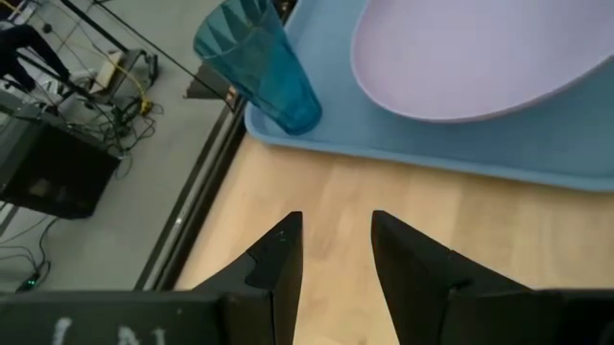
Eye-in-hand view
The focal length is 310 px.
- quick q: the cup at 260,61 under 70 cm from the cam?
- Yes.
- Give an estimate of the distance between point 119,135 and the cup at 260,61. Tell me briefly.
- That's roughly 249 cm.
- If I'm looking through this camera, how far away is point 140,249? Tell me briefly.
- Roughly 177 cm from the viewpoint.
- Would you say point 337,294 is behind point 165,55, depth-wise, from the camera's view?
- No.
- distance from point 165,55 to point 59,284? Tell me briefly.
- Looks like 189 cm.
- hey which is further back, point 4,245 or point 59,284
Tell me briefly.
- Point 4,245 is farther.
- What depth does the camera see point 110,165 at? Tell me briefly.
- About 217 cm from the camera.
- how far between point 4,245 and point 337,294
Tell me briefly.
- Somewhere around 320 cm.
